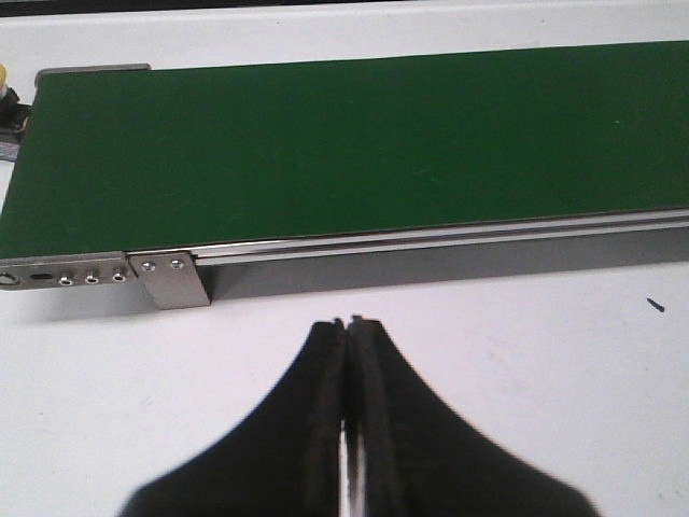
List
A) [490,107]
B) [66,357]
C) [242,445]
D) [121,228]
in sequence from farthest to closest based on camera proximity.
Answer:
[490,107] → [66,357] → [121,228] → [242,445]

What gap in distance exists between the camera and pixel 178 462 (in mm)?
299

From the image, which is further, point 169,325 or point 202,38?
point 202,38

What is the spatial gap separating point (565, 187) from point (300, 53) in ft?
0.920

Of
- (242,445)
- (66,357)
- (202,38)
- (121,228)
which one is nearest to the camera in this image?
(242,445)

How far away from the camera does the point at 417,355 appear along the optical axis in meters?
0.340

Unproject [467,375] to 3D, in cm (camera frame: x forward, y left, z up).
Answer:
(33.4, -7.7, -8.9)

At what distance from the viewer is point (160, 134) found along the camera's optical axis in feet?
1.132

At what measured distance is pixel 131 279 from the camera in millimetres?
308

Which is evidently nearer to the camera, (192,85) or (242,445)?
(242,445)

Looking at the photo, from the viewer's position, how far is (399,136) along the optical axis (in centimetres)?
34.8

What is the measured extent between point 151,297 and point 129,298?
0.014 meters

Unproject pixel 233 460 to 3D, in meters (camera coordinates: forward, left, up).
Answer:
(0.064, 0.014, -0.027)

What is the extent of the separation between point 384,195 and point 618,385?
18.8cm

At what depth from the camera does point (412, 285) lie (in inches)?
14.45

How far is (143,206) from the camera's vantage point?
1.030ft

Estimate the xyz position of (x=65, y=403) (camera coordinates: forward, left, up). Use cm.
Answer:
(31.8, 16.7, -10.1)

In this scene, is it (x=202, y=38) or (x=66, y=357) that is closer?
(x=66, y=357)

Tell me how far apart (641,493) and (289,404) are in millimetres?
304

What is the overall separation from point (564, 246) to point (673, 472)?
15.5cm

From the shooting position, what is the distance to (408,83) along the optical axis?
375 millimetres

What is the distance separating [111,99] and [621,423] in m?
0.386

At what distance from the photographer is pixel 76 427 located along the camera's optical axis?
310mm
